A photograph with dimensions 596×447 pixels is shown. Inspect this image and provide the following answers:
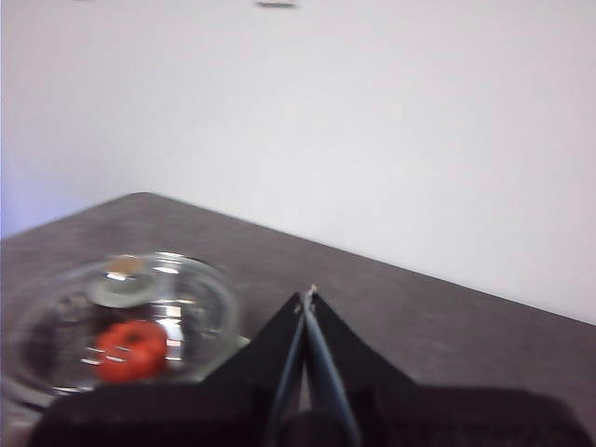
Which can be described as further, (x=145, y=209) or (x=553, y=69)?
(x=145, y=209)

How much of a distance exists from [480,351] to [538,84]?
41.1 centimetres

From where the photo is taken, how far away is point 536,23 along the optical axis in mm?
608

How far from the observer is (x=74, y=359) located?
1.667 feet

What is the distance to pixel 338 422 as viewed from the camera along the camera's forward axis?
0.08 meters

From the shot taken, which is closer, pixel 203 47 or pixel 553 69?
pixel 553 69

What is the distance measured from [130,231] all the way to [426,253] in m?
0.62

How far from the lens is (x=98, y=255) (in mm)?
817

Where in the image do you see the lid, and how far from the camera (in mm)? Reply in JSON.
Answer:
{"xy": [131, 318], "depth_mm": 489}

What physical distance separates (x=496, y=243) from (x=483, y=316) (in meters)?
0.13

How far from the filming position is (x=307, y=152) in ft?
2.82

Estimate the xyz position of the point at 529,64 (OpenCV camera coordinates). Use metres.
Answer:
(0.335, -0.236, 0.631)

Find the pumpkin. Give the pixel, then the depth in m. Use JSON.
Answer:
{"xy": [133, 349], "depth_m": 0.450}

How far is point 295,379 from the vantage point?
10.9cm

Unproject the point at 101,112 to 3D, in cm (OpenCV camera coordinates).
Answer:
(-51.7, -28.0, 107.3)

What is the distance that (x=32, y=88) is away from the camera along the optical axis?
116.1cm

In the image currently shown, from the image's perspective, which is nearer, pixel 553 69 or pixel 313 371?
pixel 313 371

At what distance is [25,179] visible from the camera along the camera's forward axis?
52.91 inches

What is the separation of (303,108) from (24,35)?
807 mm
